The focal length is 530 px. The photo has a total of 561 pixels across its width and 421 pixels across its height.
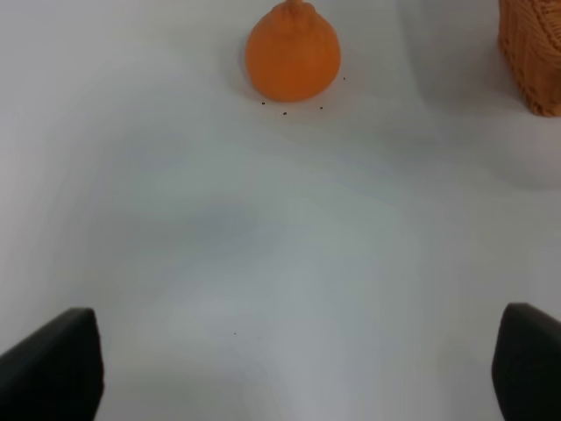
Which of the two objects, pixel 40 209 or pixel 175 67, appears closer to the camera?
pixel 40 209

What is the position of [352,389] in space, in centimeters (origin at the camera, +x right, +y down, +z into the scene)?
(4.7, 11.7, 34.4)

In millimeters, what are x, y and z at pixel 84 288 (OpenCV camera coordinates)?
(-143, 59, 394)

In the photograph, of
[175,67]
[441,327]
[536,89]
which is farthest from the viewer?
[175,67]

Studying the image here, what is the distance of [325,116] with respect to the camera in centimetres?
47.2

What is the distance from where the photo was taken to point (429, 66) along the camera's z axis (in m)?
0.498

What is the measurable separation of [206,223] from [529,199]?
0.819 feet

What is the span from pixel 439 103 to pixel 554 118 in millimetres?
94

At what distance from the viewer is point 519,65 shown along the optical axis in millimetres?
449

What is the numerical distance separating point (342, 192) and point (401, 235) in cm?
5.8

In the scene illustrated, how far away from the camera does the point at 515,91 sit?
1.554ft

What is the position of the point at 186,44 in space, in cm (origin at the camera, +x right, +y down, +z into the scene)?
(-9.3, -16.2, 53.4)

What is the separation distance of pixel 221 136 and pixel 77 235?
14.4cm

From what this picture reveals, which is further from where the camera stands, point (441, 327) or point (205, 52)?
point (205, 52)

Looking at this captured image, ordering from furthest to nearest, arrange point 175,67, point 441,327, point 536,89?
1. point 175,67
2. point 536,89
3. point 441,327

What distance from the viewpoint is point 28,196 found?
1.450 feet

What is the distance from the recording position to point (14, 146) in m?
0.473

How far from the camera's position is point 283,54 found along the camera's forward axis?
442 mm

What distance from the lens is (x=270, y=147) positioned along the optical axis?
1.498ft

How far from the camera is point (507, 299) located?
14.61 inches

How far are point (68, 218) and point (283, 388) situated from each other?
0.217 metres

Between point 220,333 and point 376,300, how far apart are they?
111mm

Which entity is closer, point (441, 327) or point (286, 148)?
point (441, 327)
